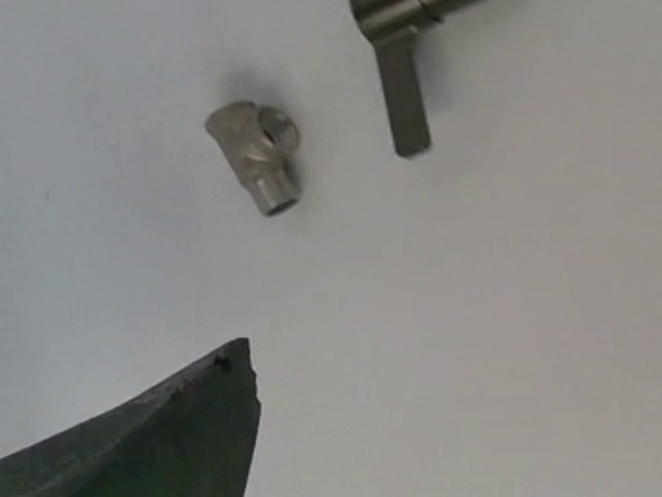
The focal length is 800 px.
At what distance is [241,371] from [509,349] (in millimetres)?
205

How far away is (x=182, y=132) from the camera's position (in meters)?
0.42

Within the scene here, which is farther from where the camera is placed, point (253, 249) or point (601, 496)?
point (253, 249)

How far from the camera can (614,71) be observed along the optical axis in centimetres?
28.9

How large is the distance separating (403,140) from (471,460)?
0.14 m

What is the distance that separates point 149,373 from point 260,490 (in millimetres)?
91

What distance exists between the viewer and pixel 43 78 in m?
0.48

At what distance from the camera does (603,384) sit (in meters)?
0.30

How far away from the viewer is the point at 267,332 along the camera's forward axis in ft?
1.32

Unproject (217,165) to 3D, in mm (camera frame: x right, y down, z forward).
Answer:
(-53, -40, 413)

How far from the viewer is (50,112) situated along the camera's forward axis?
0.48 metres

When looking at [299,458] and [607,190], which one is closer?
[607,190]

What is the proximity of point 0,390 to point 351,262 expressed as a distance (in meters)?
0.28

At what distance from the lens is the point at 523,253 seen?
0.32 metres

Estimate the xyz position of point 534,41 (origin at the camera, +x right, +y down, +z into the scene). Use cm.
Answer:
(8.0, -8.1, 30.7)

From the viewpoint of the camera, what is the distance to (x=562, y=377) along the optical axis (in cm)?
31.3

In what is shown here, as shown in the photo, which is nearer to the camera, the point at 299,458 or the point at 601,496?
the point at 601,496

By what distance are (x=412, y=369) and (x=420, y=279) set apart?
4.1 cm

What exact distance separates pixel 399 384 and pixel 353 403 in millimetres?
28

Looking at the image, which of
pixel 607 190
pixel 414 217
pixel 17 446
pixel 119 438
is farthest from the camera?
pixel 17 446

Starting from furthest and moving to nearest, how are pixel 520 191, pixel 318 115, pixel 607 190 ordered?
pixel 318 115, pixel 520 191, pixel 607 190

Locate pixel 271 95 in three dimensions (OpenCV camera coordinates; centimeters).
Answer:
(-2.6, -7.2, 38.8)

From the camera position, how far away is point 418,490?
0.36 meters
